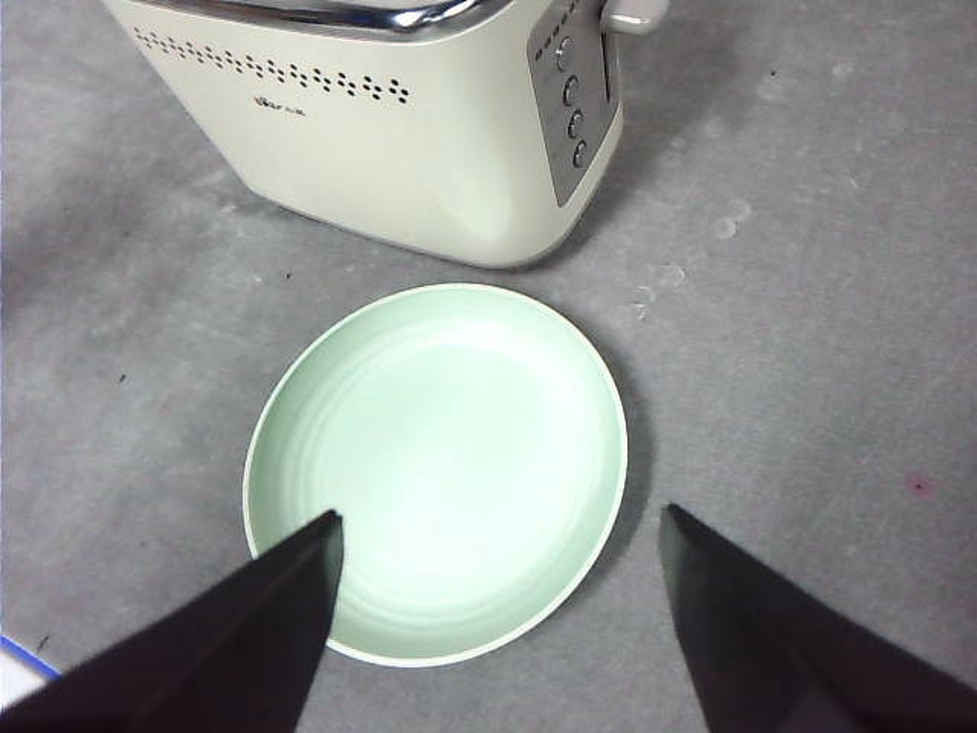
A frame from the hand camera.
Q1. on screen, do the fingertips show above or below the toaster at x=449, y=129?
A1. Below.

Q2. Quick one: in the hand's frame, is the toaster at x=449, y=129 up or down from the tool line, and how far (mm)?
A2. Up: 59 mm.

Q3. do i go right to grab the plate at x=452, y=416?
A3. No.

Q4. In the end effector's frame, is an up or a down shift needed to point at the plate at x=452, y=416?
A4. Down.

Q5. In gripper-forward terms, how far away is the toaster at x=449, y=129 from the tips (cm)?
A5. ~21.8 cm.

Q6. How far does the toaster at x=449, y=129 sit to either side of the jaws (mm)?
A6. Left: 23 mm.

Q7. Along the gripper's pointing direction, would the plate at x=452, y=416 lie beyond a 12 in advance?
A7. No.

